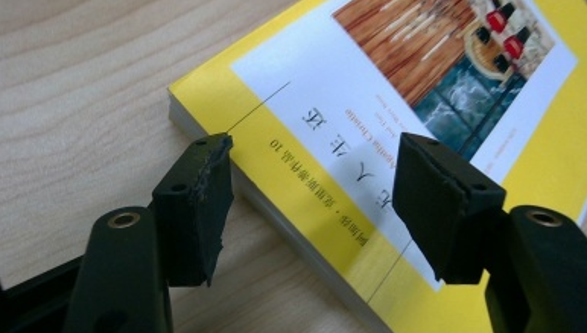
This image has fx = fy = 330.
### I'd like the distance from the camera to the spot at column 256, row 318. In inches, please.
roughly 4.3 in

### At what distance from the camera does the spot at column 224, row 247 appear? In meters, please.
roughly 0.112 m

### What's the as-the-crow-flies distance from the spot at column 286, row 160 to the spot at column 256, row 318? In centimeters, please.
roughly 5.3 cm

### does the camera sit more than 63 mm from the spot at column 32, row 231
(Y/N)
Y

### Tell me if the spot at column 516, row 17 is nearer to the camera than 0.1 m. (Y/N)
N

